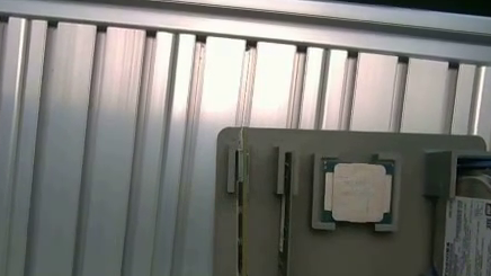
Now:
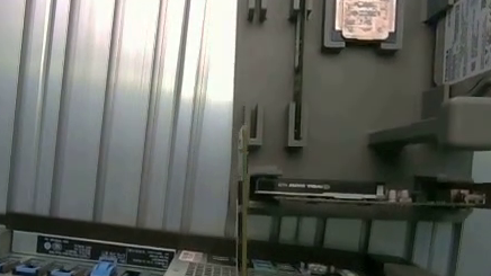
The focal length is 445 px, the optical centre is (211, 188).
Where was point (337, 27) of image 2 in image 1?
[326, 207]
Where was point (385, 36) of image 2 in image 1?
[380, 218]
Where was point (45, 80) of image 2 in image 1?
[7, 253]
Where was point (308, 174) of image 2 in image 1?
out of view
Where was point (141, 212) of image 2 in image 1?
out of view
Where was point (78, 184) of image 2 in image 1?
out of view
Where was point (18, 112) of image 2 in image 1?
out of view
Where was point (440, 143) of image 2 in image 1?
out of view
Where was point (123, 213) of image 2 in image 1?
out of view
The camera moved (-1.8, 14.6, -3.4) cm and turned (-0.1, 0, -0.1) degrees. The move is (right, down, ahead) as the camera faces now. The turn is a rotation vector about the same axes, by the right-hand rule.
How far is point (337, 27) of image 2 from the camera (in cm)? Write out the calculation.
Same point in image 1: (326, 207)
Lens distortion: small
Without the rotation = (326, 207) rotated by (0.1, 0, 0.1) degrees = (326, 206)
Shift in y = 206 - 27 = 179 px
Pixels from centre = 206 - 188 = 18 px
Depth = (focal length * move down - pixels from centre * move ahead) / shift = (445 * 14.6 - 18 * (-3.4)) / 179 = (6497 - (-61.2)) / 179 = 6558.2 / 179 = 36.6 cm
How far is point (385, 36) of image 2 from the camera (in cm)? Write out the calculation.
Same point in image 1: (380, 218)
Lens distortion: small
Without the rotation = (380, 218) rotated by (0.1, 0, 0.1) degrees = (380, 218)
Shift in y = 218 - 36 = 182 px
Pixels from centre = 218 - 188 = 30 px
Depth = (focal length * move down - pixels from centre * move ahead) / shift = (445 * 14.6 - 30 * (-3.4)) / 182 = (6497 - (-102)) / 182 = 6599 / 182 = 36.3 cm
